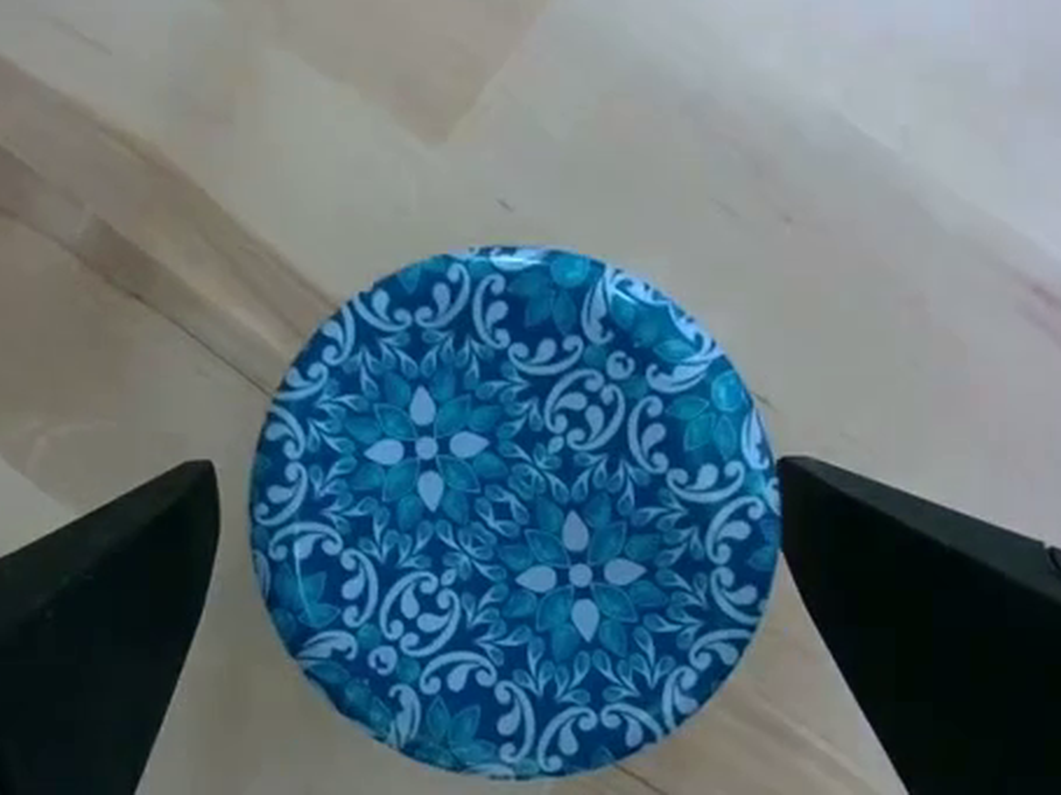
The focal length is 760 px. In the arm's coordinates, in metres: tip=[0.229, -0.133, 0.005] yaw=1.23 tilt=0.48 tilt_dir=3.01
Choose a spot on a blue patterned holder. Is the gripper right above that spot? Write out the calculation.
Blue patterned holder: pixel (518, 488)
Where the gripper would land: (518, 506)
Offset right in the image ≈ 0.001 m
Offset up in the image ≈ 0.003 m
Image right, in the arm's axes = (cos(yaw), sin(yaw)) = (cos(1.23), sin(1.23)) = (0.334, 0.942)
Image up, in the arm's axes = (-sin(yaw), cos(yaw)) = (-0.942, 0.334)
Move = offset right × image right + offset up × image up = 0.001 × (0.334, 0.942) + 0.003 × (-0.942, 0.334) = (-0.002, 0.002) m
Goal = tip + move = (0.229, -0.133) + (-0.002, 0.002) = (0.227, -0.131) m
Distance to move = √((-0.002)² + 0.002²) = 0.003 m
Lined up (within 0.02 m)? 0.003 < 0.02, so yes
